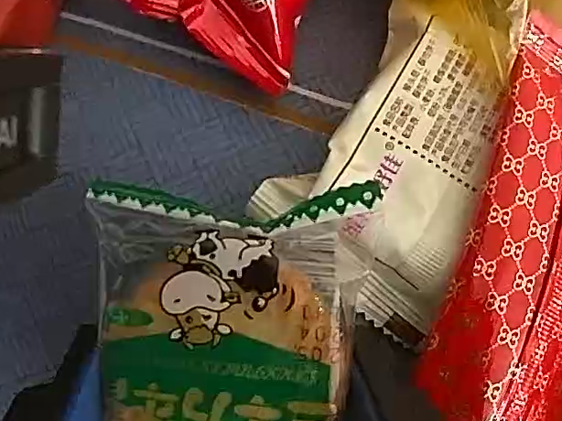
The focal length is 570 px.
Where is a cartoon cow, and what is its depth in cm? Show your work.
Pixel: (192, 295)
Edges: (199, 268), (199, 346)
Apparent size = 346 - 268 = 78 px
Actual size: about 1.5 cm
Distance = focal length * actual size / apparent size = 570 * 1.5 / 78 = 11.0 cm
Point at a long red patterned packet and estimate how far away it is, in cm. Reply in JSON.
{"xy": [523, 344], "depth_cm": 10.2}
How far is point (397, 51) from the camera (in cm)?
13.0
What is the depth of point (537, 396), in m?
0.10
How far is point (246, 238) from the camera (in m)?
0.11
